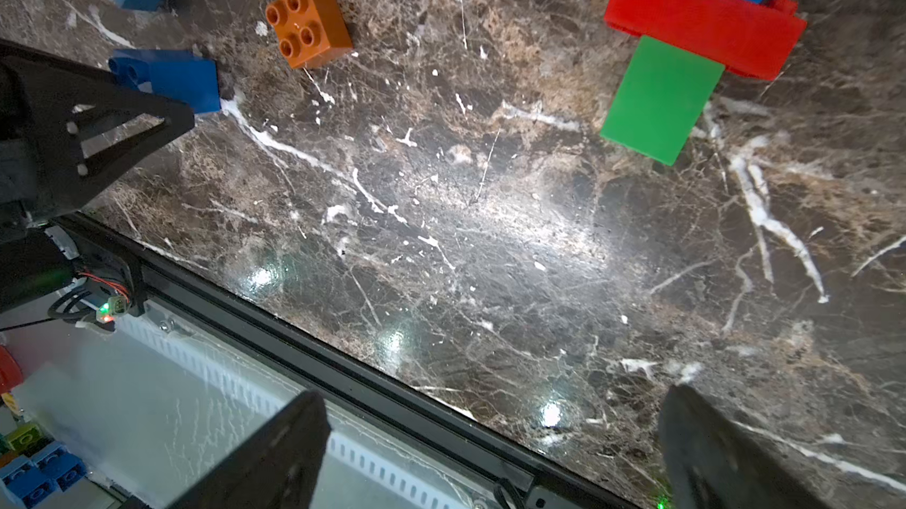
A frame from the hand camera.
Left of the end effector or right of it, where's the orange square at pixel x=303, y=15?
left

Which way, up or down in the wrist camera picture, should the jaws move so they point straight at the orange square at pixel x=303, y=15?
up

